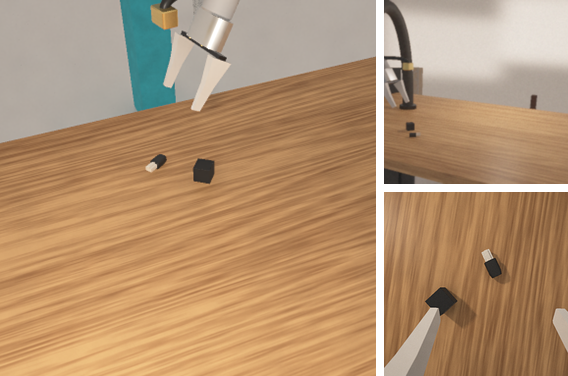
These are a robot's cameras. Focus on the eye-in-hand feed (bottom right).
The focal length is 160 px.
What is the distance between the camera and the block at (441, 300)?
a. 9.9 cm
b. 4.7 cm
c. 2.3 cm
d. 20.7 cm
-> d
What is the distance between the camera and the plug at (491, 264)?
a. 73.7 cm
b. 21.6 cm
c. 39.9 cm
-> b
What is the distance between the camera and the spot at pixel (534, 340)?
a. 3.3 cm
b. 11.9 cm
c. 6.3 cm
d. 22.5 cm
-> d
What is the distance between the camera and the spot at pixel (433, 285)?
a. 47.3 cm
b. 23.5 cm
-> b
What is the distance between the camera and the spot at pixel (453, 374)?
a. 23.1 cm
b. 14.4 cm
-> a
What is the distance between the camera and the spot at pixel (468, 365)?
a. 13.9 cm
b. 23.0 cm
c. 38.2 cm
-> b
